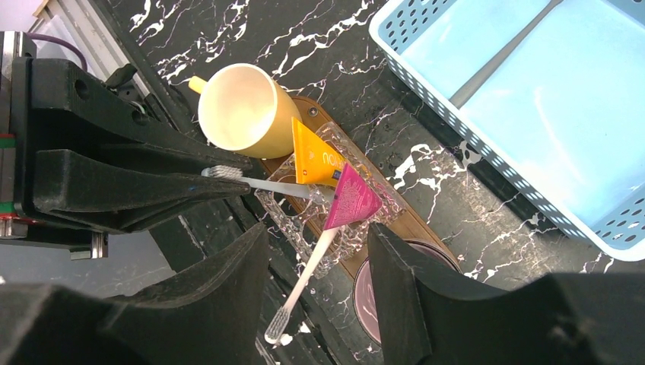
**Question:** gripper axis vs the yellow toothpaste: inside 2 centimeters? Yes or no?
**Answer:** No

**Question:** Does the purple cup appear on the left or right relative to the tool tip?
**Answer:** Right

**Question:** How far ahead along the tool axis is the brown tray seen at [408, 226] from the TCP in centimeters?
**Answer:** 10.5 centimeters

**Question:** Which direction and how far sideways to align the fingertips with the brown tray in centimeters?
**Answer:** 9.9 centimeters to the right

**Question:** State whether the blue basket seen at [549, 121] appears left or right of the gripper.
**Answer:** Right

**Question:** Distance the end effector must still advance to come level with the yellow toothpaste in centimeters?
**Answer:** 9.2 centimeters

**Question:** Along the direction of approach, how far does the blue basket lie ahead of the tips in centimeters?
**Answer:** 18.0 centimeters

